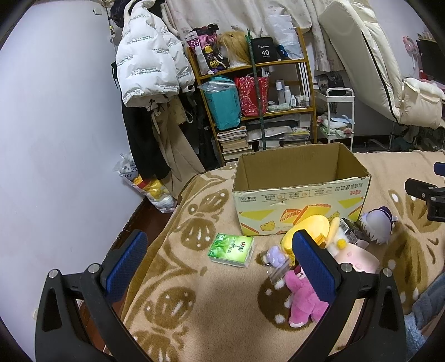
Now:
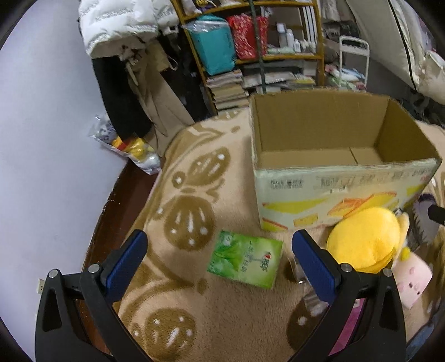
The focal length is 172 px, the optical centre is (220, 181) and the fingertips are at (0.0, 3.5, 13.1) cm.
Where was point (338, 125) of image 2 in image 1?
[300, 169]
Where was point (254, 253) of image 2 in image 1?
[235, 243]
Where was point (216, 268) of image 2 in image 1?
[213, 252]
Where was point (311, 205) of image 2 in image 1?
[267, 214]
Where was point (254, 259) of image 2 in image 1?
[235, 246]
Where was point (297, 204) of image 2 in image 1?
[257, 212]
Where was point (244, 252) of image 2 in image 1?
[230, 243]
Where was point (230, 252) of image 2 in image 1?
[222, 243]
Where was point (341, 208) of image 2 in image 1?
[288, 217]
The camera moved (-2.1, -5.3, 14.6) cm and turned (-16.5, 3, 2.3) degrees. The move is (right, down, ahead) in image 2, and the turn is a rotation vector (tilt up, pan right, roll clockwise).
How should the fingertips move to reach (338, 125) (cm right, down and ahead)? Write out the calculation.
Match in image 1: (300, 169)
Lens distortion: too large to triangulate
Depth by eye ≈ 21.5 cm
Right of the camera ≈ 18.8 cm
Down from the camera ≈ -9.0 cm
Offset = (right, down, depth) − fingertips = (18.8, -9.0, 21.5) − (0.0, 3.5, 13.1) = (18.8, -12.5, 8.4) cm
Between the fingers? no
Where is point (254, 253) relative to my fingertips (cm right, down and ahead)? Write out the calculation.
Match in image 1: (235, 243)
Lens distortion: small
With the camera's turn undone = (235, 243) rotated by (16.5, -3, -2.3) degrees = (227, 190)
Parallax in y = 190 − 253 = -63 px
Pixels from centre = 190 − 181 = 9 px
Depth = (focal length × move down − pixels from centre × move ahead) / parallax = (172 × (-5.3) − 9 × 14.6) / (-63) = (-911.6 − 131.4) / (-63) = -1043 / (-63) = 16.6 cm
Right of the camera ≈ 3.5 cm
Down from the camera ≈ 7.5 cm
Offset = (right, down, depth) − fingertips = (3.5, 7.5, 16.6) − (0.0, 3.5, 13.1) = (3.5, 4.0, 3.5) cm
Between the fingers? no
